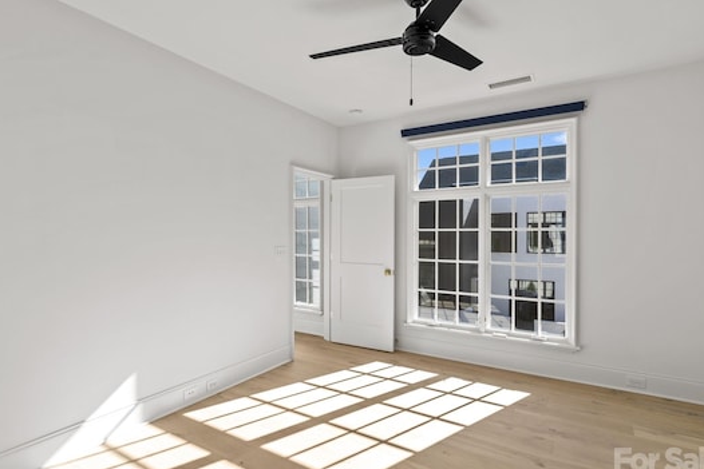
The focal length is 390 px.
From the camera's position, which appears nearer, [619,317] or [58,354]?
[58,354]

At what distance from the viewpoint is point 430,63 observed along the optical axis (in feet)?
10.9

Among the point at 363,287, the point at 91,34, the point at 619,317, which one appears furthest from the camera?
the point at 363,287

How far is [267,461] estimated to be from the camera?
2.35 m

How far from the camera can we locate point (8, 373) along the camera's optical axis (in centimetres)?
202

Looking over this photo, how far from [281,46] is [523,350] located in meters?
3.62

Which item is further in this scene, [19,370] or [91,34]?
[91,34]

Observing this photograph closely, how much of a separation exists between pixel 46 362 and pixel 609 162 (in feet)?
15.2

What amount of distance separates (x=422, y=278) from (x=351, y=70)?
8.21 ft

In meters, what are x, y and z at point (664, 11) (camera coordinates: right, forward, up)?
(1.97, 2.67, 1.41)

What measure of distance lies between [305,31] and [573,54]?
83.3 inches

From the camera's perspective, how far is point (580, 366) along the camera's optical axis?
151 inches

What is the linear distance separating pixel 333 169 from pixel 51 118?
3257mm

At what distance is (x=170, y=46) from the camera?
288 cm

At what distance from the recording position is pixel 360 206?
16.0 feet

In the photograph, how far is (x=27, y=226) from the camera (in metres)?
2.12

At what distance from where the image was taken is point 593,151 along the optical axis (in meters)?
3.79

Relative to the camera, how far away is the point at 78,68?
2.38m

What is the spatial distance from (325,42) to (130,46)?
139 cm

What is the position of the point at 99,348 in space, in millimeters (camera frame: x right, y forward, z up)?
(-1678, 2470, -756)

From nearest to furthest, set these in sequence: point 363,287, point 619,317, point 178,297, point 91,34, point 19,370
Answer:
1. point 19,370
2. point 91,34
3. point 178,297
4. point 619,317
5. point 363,287

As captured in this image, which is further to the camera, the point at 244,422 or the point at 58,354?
the point at 244,422

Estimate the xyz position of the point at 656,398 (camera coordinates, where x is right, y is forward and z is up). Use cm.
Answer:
(256, 350, -140)
